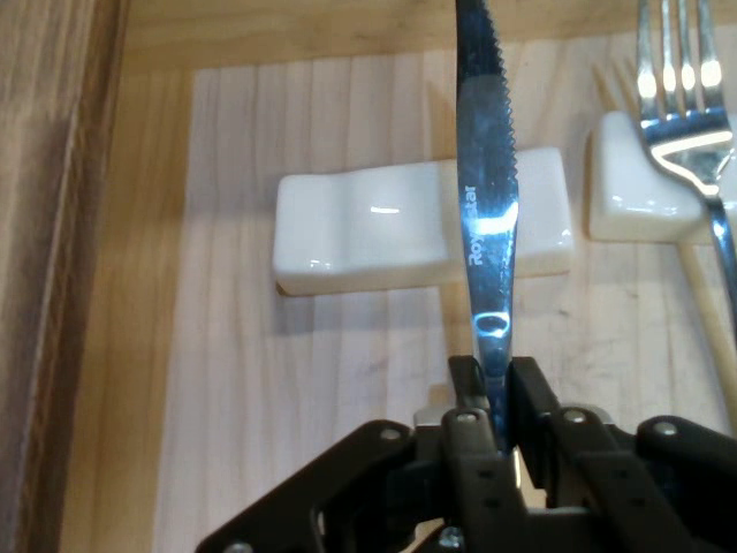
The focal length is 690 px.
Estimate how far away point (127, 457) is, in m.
0.258
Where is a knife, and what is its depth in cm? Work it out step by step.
Location: (486, 173)
Edge pixels: (460, 227), (516, 224)
Size in the image = √((516 - 460)² + (227 - 224)²) = 56 px
True size ≈ 1.4 cm
Distance from the camera = focal length · true size / size in the image = 690 · 1.4 / 56 = 17.2 cm
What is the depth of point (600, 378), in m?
0.237
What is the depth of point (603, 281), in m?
0.245
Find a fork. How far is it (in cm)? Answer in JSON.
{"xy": [685, 81], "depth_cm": 23.0}
